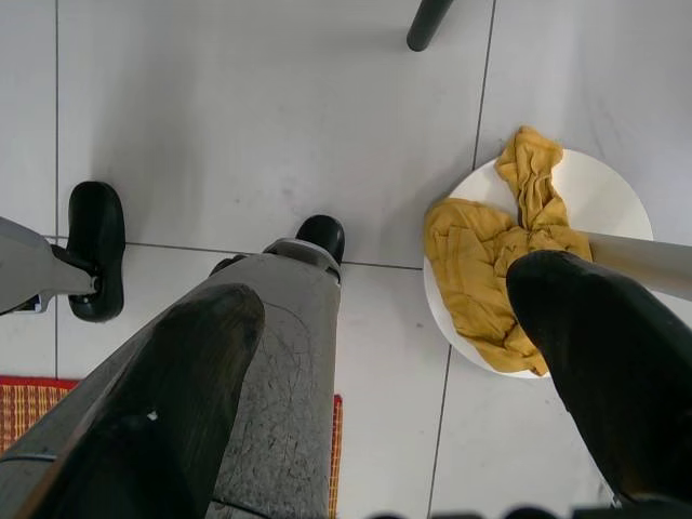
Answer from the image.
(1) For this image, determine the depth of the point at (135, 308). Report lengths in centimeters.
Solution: Somewhere near 63 centimeters.
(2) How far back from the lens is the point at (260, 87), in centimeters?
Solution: It's roughly 59 centimeters from the lens.
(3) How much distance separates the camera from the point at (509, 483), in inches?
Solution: Looks like 26 inches.
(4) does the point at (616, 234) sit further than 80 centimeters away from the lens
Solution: no
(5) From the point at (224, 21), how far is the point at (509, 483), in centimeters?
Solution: Roughly 78 centimeters in a straight line.
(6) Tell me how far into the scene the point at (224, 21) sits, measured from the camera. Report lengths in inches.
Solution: Roughly 23 inches.
